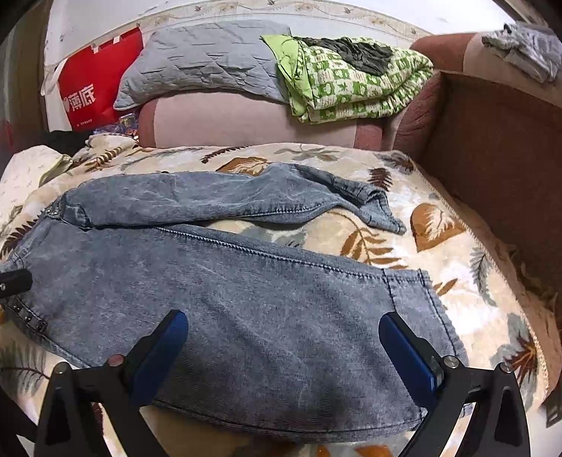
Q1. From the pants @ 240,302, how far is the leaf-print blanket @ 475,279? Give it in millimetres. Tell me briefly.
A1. Straight-line distance, the pants @ 240,302 to the leaf-print blanket @ 475,279: 298 mm.

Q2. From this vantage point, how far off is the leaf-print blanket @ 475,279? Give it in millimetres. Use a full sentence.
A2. Along the camera's viewing axis, the leaf-print blanket @ 475,279 is 221 mm out.

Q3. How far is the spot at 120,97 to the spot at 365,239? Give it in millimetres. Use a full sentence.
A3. The distance from the spot at 120,97 to the spot at 365,239 is 815 mm.

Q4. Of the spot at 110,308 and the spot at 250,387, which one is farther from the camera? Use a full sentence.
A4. Of the spot at 250,387 and the spot at 110,308, the one farther from the camera is the spot at 110,308.

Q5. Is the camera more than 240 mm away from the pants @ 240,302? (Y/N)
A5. N.

